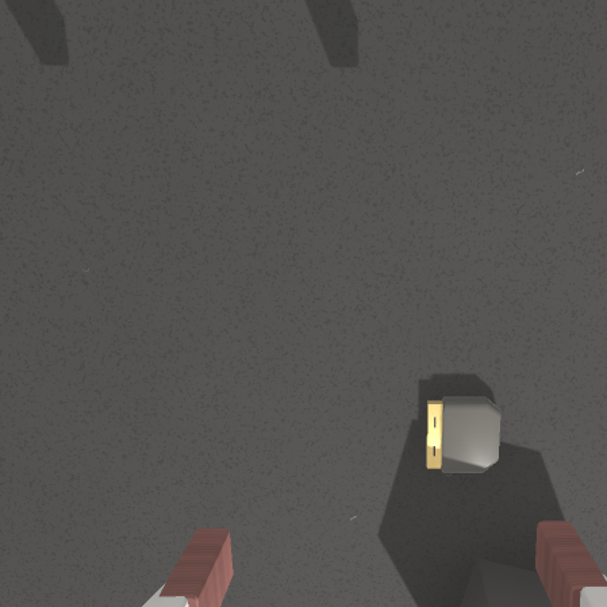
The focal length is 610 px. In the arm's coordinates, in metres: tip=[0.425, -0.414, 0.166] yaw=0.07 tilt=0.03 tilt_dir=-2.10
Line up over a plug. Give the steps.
Plug: pixel (463, 434)
Spot straight below the gripper: (385, 419)
Offset right in the image ≈ 0.033 m
Offset up in the image ≈ -0.004 m
Image right, in the arm's axes = (cos(yaw), sin(yaw)) = (cos(0.07), sin(0.07)) = (0.998, 0.070)
Image up, in the arm's axes = (-sin(yaw), cos(yaw)) = (-0.070, 0.998)
Move = offset right * image right + offset up * image up = 0.033 * (0.998, 0.070) + (-0.004) * (-0.070, 0.998) = (0.033, -0.002) m
Target = tip + move = (0.425, -0.414) + (0.033, -0.002) = (0.458, -0.416) m
Length of the move = sqrt(0.033^2 + (-0.002)^2) = 0.033 m
Lined up already (within 0.02 m)? 0.033 >= 0.02, so no
